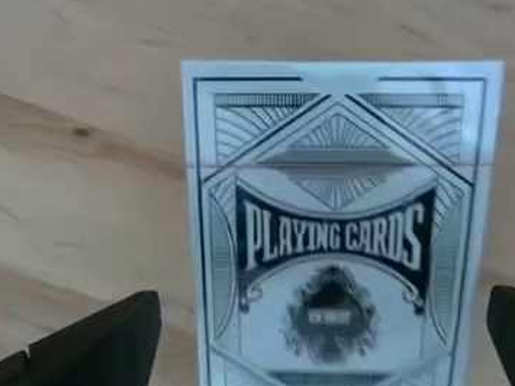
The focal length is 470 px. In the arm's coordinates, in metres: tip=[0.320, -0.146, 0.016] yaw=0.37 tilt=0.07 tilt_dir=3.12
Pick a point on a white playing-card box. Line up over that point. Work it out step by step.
White playing-card box: at (340, 245)
Going straight down, the gripper lands at: (321, 302)
Offset right in the image ~ 0.004 m
Offset up in the image ~ 0.013 m
Image right, in the arm's axes = (cos(yaw), sin(yaw)) = (cos(0.37), sin(0.37)) = (0.932, 0.362)
Image up, in the arm's axes = (-sin(yaw), cos(yaw)) = (-0.362, 0.932)
Move = offset right * image right + offset up * image up = 0.004 * (0.932, 0.362) + 0.013 * (-0.362, 0.932) = (-0.001, 0.014) m
New position = tip + move = (0.320, -0.146) + (-0.001, 0.014) = (0.319, -0.132) m
Length of the move = sqrt((-0.001)**2 + 0.014**2) = 0.014 m
Lined up before the move (within 0.02 m)? 0.014 < 0.02, so yes
